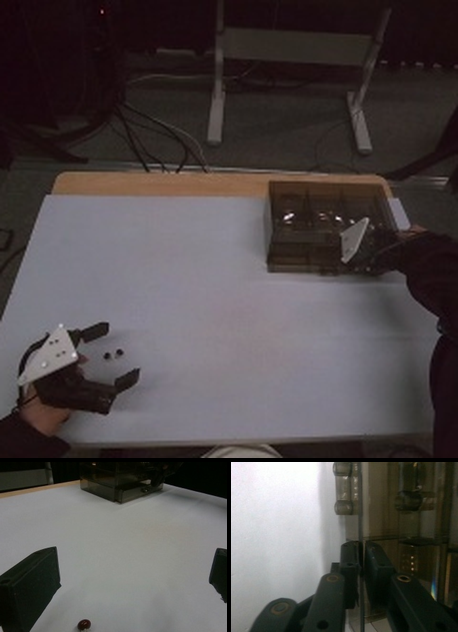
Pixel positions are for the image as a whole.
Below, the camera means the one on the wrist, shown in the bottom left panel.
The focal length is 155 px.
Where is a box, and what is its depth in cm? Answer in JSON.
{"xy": [122, 483], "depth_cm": 38.9}
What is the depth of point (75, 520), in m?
0.300
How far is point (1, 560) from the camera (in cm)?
19.7
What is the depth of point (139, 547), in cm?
24.7
